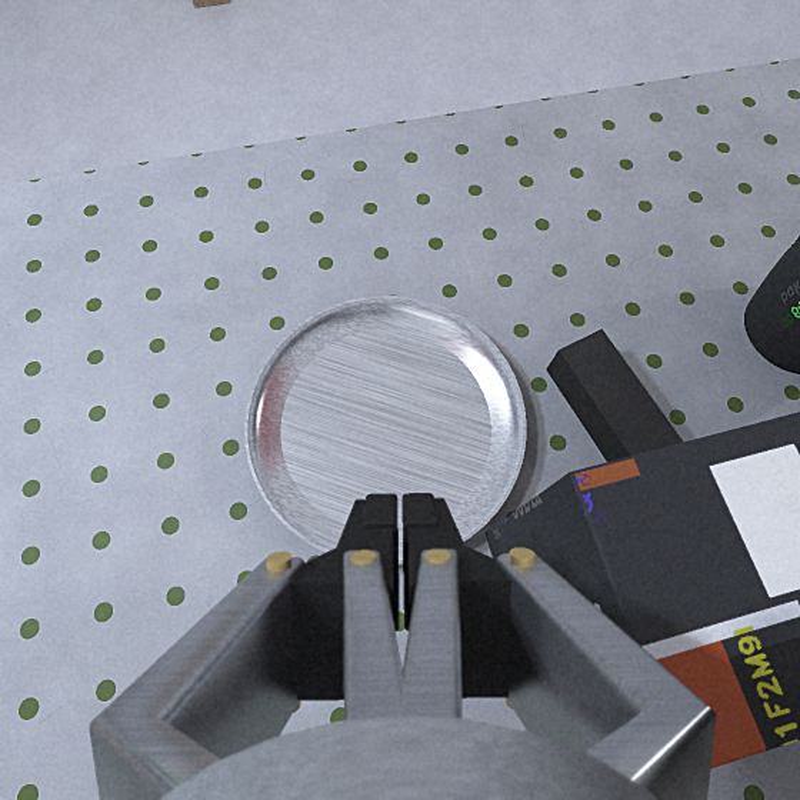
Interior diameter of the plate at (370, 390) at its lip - 5 in
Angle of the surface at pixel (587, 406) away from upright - 1 degree
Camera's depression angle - 70 degrees
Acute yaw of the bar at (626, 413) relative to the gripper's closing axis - 63 degrees
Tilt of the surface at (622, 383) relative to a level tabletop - 0 degrees
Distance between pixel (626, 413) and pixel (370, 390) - 5 in
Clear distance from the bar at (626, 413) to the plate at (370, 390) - 1 in
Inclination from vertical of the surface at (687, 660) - 90 degrees
